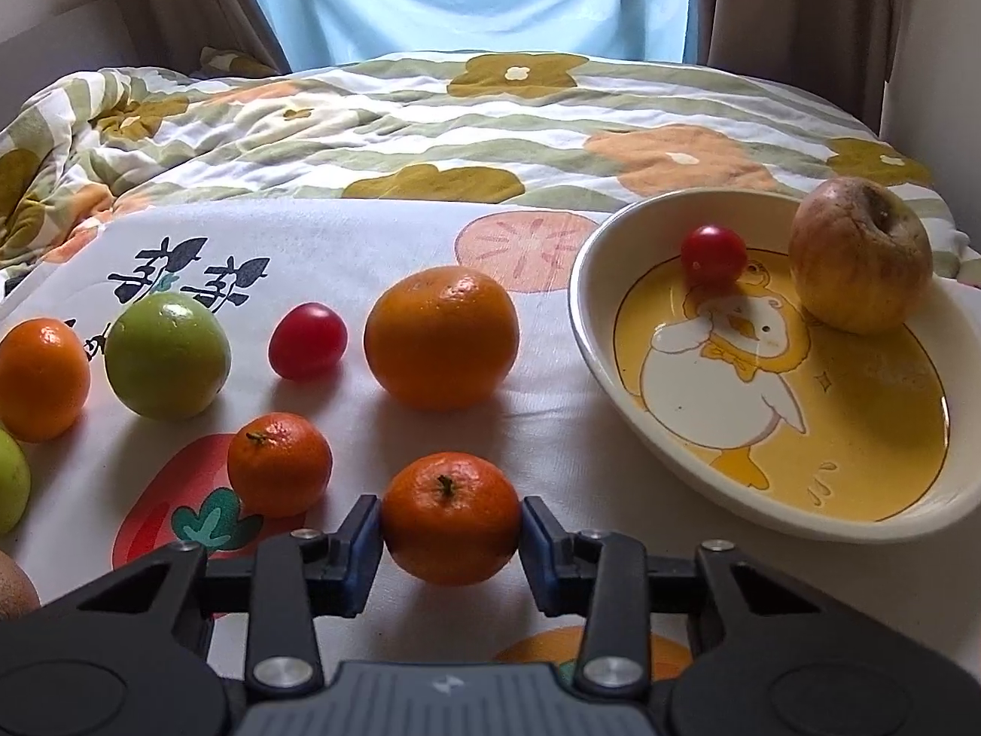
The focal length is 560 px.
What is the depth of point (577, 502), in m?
0.183
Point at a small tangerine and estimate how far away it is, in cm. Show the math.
Pixel: (451, 518)
Edges: (382, 519), (520, 519)
Apparent size = 520 - 382 = 138 px
Real size ≈ 3.2 cm
Distance = focal length × real size / apparent size = 560 × 3.2 / 138 = 13.0 cm
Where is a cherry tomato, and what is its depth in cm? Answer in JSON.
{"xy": [712, 255], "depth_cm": 22.9}
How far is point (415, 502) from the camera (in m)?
0.126
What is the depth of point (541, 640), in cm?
15.1
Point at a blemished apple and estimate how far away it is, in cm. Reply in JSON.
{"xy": [859, 264], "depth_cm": 17.5}
